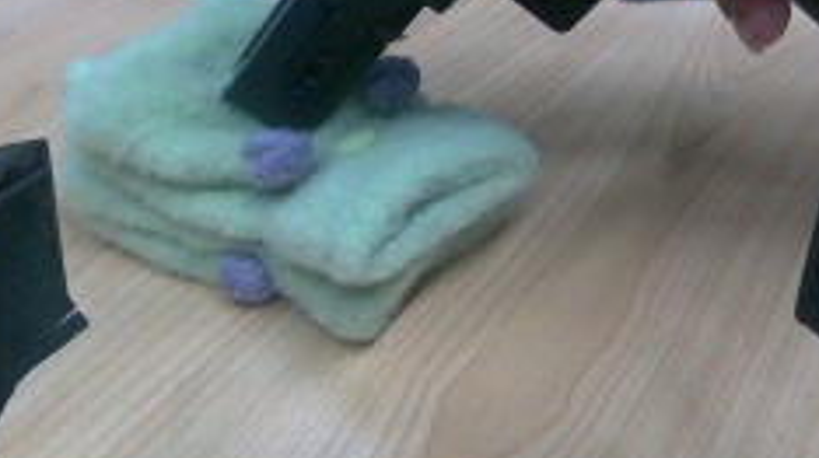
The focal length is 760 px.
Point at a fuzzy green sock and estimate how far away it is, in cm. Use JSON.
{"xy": [316, 218], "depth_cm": 16.6}
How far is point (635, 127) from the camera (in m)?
0.228
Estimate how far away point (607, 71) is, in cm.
25.7
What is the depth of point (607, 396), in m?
0.153
